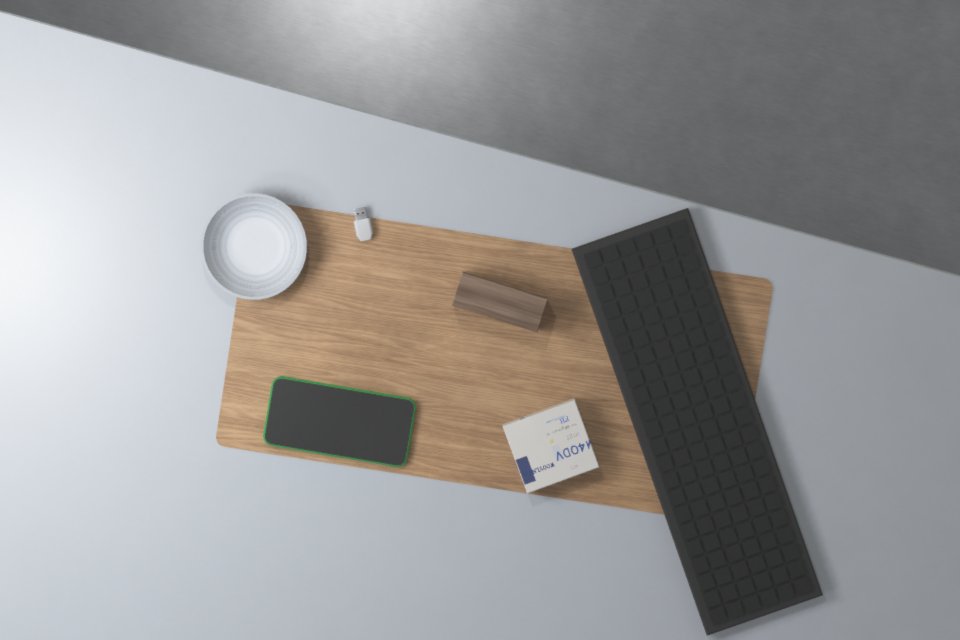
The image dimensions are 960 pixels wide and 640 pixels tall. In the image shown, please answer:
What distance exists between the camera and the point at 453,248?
2.748 metres

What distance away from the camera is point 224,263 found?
8.987ft

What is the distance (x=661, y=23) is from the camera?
343.3 cm

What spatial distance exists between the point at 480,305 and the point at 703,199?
0.809 meters

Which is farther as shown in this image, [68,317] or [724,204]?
[724,204]

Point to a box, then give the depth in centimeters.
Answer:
(550,445), 273.0 centimeters

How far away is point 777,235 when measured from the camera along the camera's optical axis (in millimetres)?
2748

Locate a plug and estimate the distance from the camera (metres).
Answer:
(363, 225), 2.737 metres

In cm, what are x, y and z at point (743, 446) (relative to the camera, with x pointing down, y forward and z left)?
(13.3, 274.3, -27.8)

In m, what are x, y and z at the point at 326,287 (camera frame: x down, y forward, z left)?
(-0.034, 2.750, 0.162)

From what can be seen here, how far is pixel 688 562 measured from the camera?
2749 millimetres

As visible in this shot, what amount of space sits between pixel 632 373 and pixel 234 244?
0.441m

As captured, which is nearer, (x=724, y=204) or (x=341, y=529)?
(x=341, y=529)

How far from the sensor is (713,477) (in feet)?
8.995

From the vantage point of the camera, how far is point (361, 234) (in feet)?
8.981

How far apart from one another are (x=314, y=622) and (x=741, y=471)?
480 millimetres

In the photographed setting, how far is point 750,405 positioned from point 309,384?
0.465m

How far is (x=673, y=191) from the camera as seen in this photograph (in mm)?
3443
